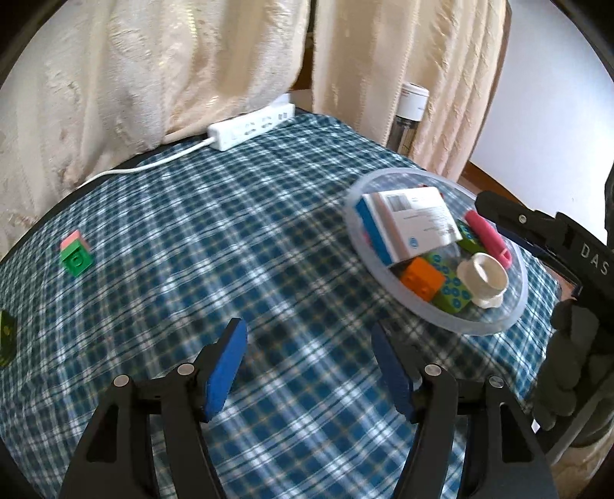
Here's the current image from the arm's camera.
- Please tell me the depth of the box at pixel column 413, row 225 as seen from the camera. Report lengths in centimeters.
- It's roughly 19.1 cm from the lens.
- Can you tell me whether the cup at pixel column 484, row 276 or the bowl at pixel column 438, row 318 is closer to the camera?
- The nearer one is the bowl.
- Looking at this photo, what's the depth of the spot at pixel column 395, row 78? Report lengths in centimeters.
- Approximately 38.8 cm.
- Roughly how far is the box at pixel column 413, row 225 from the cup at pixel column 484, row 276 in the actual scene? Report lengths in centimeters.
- approx 9.3 cm
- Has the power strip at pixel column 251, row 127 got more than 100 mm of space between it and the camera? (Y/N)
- Y
